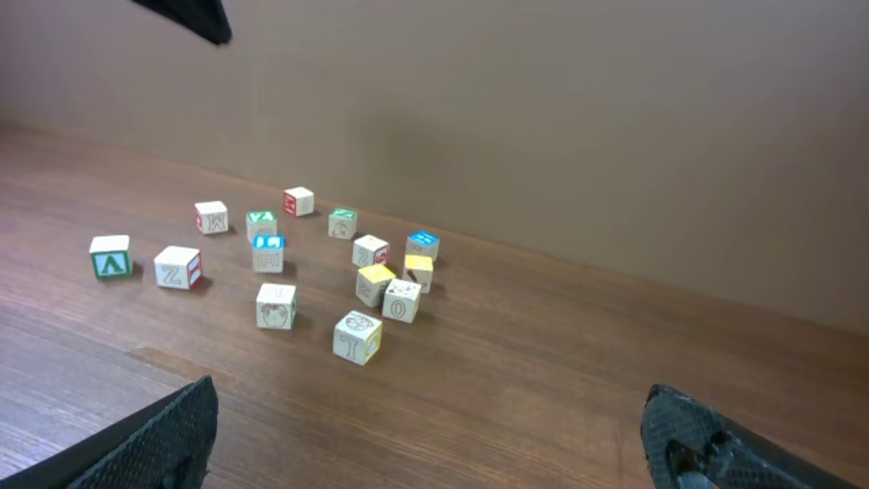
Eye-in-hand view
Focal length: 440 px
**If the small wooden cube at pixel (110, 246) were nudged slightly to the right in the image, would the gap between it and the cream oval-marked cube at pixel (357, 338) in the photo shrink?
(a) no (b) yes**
b

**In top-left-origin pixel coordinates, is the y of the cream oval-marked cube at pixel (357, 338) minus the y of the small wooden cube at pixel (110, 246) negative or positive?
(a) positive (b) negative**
a

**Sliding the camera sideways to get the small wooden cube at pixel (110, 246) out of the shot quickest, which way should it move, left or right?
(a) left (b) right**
b

